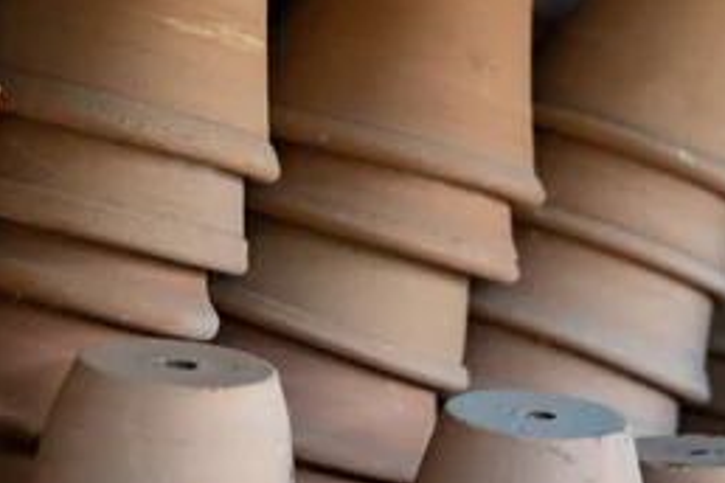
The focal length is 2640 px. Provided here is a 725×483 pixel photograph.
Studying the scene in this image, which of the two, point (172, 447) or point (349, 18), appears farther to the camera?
point (349, 18)

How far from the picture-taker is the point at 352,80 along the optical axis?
93.8 inches

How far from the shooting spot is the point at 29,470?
2.20 metres

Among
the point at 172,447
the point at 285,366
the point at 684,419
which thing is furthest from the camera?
the point at 684,419

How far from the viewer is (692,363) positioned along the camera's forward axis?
2575 millimetres

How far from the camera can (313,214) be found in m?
2.34

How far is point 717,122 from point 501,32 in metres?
0.28

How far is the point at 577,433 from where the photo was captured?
80.6 inches

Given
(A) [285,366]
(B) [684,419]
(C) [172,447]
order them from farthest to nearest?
(B) [684,419]
(A) [285,366]
(C) [172,447]

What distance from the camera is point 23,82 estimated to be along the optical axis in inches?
87.6

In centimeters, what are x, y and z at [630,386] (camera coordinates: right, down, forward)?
(26, 14, 253)

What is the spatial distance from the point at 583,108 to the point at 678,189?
12cm

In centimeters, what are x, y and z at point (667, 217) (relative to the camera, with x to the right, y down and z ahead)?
(29, -2, 256)

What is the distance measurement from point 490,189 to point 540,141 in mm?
208

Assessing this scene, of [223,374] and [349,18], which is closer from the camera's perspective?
[223,374]

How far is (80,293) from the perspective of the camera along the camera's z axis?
2.19 m

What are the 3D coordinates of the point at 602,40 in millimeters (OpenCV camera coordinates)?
(236, -197, 2598)

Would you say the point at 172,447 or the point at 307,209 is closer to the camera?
the point at 172,447

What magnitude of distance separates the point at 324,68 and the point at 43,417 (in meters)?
0.43

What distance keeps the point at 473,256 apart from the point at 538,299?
0.17 metres

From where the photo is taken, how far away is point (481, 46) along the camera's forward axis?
240 cm

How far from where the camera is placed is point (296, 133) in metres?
2.36

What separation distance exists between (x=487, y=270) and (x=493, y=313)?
0.12m
